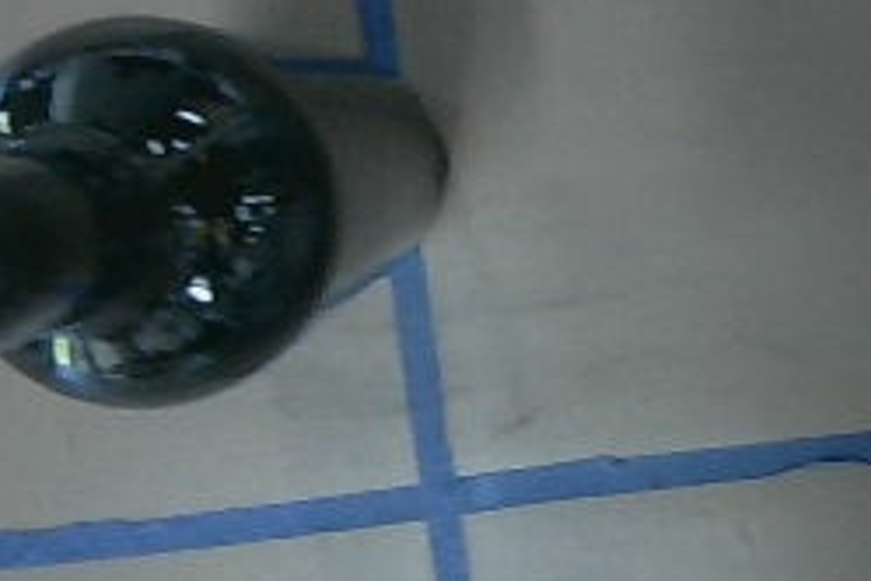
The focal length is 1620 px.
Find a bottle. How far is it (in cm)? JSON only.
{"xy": [141, 208], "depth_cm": 25.4}
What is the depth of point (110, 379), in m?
0.28
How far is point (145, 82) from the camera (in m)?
0.28
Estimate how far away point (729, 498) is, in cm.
45.0
